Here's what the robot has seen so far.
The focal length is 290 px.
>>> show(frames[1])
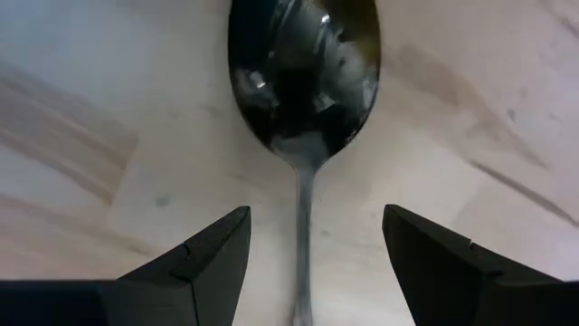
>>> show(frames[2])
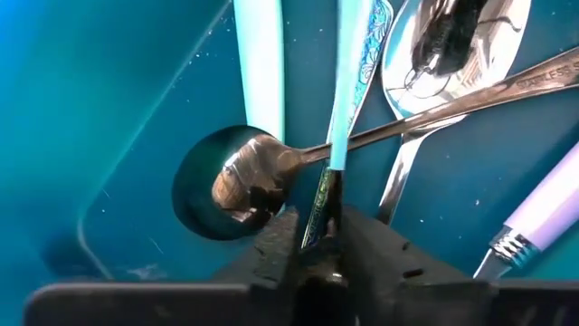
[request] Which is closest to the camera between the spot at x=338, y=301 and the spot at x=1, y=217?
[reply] spot at x=338, y=301
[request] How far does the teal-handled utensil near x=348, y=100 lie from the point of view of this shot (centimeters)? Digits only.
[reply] 11.5
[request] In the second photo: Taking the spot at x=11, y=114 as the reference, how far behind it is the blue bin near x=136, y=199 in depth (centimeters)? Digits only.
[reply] 5.0
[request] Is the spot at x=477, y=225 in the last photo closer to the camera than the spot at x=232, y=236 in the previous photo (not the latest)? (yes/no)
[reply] no
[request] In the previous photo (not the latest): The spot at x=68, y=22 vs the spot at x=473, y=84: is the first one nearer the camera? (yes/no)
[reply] yes
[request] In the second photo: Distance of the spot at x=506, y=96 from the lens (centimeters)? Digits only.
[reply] 10.4
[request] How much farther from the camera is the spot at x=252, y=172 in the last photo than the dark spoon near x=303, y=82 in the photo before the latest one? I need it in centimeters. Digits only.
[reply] 2.8
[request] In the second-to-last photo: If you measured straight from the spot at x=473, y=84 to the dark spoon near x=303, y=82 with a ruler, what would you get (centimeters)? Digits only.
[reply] 6.4
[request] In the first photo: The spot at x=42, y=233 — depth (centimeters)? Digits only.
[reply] 10.9
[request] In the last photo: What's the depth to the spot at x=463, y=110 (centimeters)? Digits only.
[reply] 10.7
